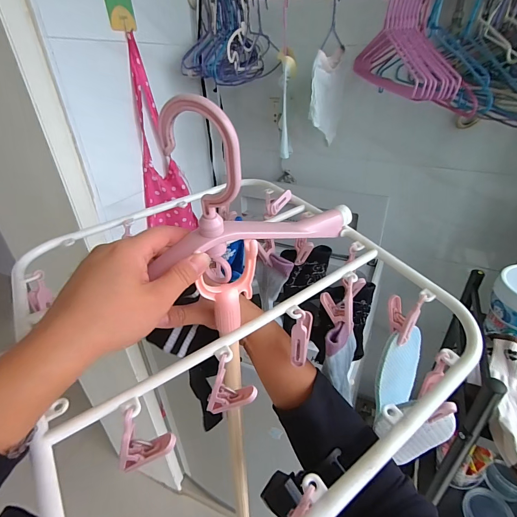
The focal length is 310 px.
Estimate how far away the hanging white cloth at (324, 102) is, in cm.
73.0
